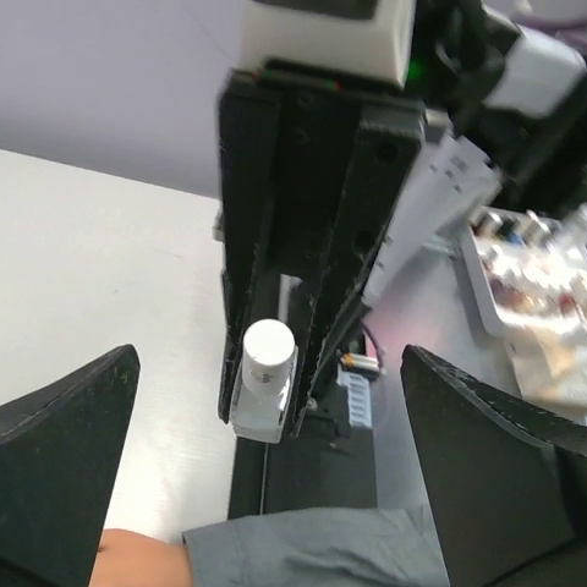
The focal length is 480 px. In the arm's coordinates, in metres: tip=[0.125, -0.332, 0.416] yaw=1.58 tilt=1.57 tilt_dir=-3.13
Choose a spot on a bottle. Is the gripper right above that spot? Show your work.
Bottle: at (264, 379)
Going straight down, the gripper lands at: (269, 356)
Offset right in the image ≈ 0.001 m
Offset up in the image ≈ -0.002 m
Image right, in the arm's axes = (cos(yaw), sin(yaw)) = (cos(1.58), sin(1.58)) = (-0.009, 1.000)
Image up, in the arm's axes = (-sin(yaw), cos(yaw)) = (-1.000, -0.009)
Move = offset right · image right + offset up · image up = 0.001 · (-0.009, 1.000) + (-0.002) · (-1.000, -0.009) = (0.002, 0.001) m
Goal = tip + move = (0.125, -0.332) + (0.002, 0.001) = (0.127, -0.331) m
Length of the move = √(0.002² + 0.001²) = 0.002 m
Lined up (within 0.02 m)? 0.002 < 0.02, so yes
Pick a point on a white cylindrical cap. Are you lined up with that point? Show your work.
White cylindrical cap: at (269, 343)
Going straight down, the gripper lands at: (269, 356)
Offset right in the image ≈ -0.001 m
Offset up in the image ≈ 0.003 m
Image right, in the arm's axes = (cos(yaw), sin(yaw)) = (cos(1.58), sin(1.58)) = (-0.009, 1.000)
Image up, in the arm's axes = (-sin(yaw), cos(yaw)) = (-1.000, -0.009)
Move = offset right · image right + offset up · image up = -0.001 · (-0.009, 1.000) + 0.003 · (-1.000, -0.009) = (-0.003, -0.001) m
Goal = tip + move = (0.125, -0.332) + (-0.003, -0.001) = (0.122, -0.333) m
Length of the move = √((-0.003)² + (-0.001)²) = 0.003 m
Lined up (within 0.02 m)? 0.003 < 0.02, so yes
